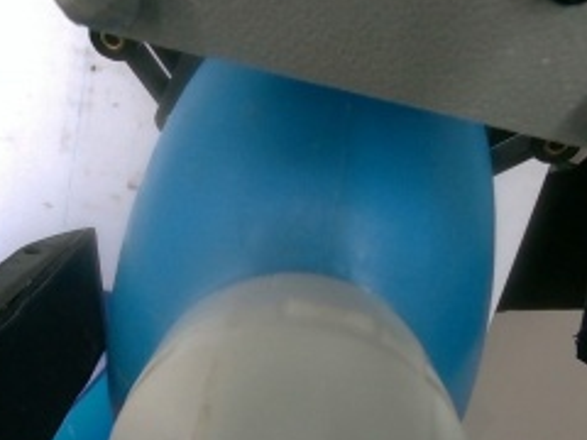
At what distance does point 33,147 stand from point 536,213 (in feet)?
1.511

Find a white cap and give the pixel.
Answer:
(282, 409)

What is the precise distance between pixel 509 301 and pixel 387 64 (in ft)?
1.730

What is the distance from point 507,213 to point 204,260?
0.321 metres

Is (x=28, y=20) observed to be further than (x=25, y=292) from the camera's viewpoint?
Yes

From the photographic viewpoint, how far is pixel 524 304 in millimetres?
530

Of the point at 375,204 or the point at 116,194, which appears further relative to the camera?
the point at 116,194

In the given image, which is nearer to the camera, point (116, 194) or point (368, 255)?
point (368, 255)

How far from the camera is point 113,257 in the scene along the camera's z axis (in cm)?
35.5

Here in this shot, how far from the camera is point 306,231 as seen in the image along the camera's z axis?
2.67 inches

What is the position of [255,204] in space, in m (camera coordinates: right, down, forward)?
(-0.005, -0.002, 0.069)

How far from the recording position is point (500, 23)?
5.2cm

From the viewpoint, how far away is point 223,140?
74mm

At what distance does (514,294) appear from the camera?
530mm

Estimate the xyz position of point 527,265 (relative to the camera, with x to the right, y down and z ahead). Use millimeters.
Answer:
(231, 45, 529)

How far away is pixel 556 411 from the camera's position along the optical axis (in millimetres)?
553

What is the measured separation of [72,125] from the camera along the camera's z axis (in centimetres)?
33.3

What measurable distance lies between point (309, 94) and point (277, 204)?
0.016m
